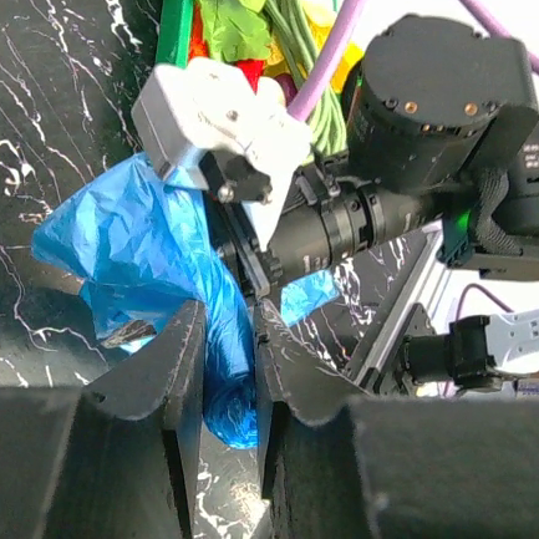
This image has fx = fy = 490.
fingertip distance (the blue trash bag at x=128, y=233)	4.5 cm.
